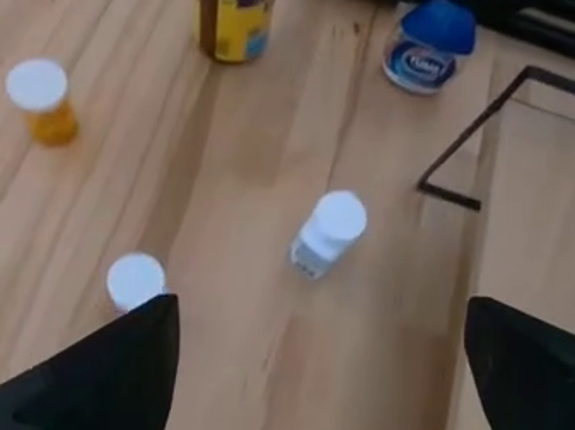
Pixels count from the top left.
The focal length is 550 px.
(1) To widen the gap between the blue-capped bottle located at (432,45) and the white cap located at (36,86), which way in the picture should the blue-capped bottle located at (432,45) be slid, right or left?
Solution: right
(2) Would the white cap located at (36,86) survive a crop that discards the left half of the image?
Solution: no
(3) If the photo were flipped upside down, which of the blue-capped bottle located at (432,45) or the small white bottle located at (333,227) would end up nearer the bottom edge?
Solution: the blue-capped bottle
(4) Numbering the items starting from the image's right edge, which gets number 1, the small white bottle located at (333,227) or the blue-capped bottle located at (432,45)?
Solution: the blue-capped bottle
(5) In a NumPy image array indexed as img[row, col] with row 0 at the top, is the row index of the small white bottle located at (333,227) smaller than that of the blue-capped bottle located at (432,45)?
Solution: no
